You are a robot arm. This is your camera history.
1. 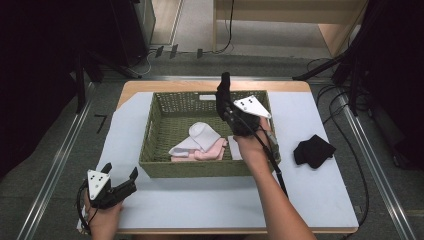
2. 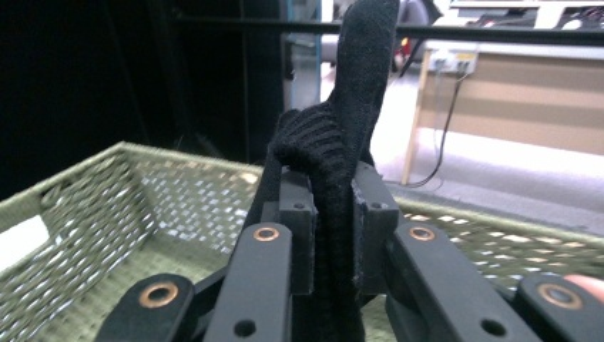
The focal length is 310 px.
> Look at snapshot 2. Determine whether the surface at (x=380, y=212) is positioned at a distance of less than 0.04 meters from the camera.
No.
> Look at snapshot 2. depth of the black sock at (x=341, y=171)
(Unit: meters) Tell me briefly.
About 0.093 meters.
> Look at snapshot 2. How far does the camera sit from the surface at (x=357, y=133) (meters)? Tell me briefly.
Depth: 0.096 meters.
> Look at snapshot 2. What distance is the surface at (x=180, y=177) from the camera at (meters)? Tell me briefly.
It's roughly 0.279 meters from the lens.
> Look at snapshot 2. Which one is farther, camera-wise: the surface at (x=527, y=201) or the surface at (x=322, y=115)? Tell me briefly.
The surface at (x=527, y=201) is more distant.
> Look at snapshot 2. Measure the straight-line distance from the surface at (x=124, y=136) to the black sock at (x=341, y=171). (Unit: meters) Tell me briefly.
It's about 1.524 meters.
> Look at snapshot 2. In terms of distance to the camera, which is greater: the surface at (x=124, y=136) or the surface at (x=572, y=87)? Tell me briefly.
the surface at (x=124, y=136)
